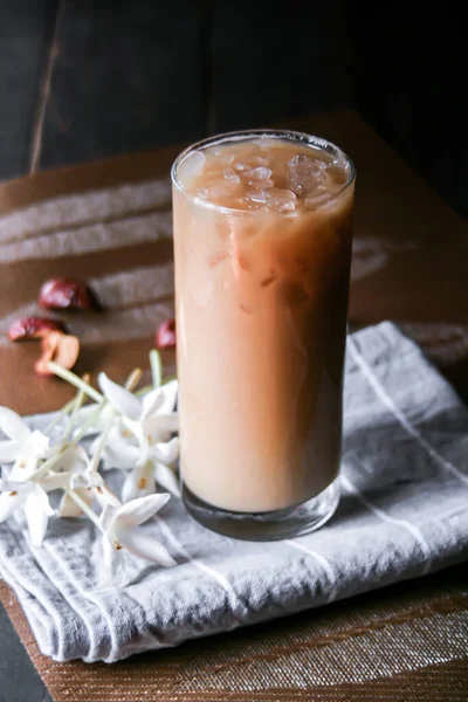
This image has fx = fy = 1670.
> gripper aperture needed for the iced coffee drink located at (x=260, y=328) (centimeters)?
6.0 cm
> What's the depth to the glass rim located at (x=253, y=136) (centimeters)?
63.5 cm
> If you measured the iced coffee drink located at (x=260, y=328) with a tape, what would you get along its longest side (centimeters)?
14.8 cm
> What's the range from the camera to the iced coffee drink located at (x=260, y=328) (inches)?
23.7 in
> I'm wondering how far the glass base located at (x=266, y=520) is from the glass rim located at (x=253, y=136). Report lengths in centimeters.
14.8 cm
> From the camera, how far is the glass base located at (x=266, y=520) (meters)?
0.647 m
